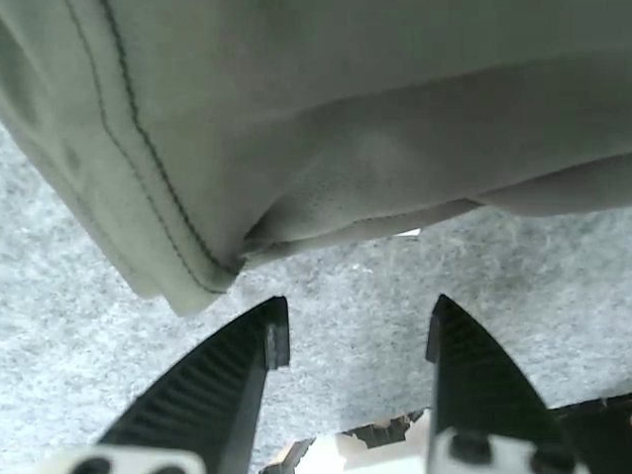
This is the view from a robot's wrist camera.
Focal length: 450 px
### How far does the camera sit from pixel (33,317)? Roughly is fine. Say it as you would aloud.
Fifteen centimetres.

### How far does the camera sit from pixel (344,175)? Roughly is fine. Say it as you would aloud.
Twelve centimetres.

### How far does the camera sit from the shirt located at (347,124)? Roughly is fine. Say it as you would aloud.
Eleven centimetres.

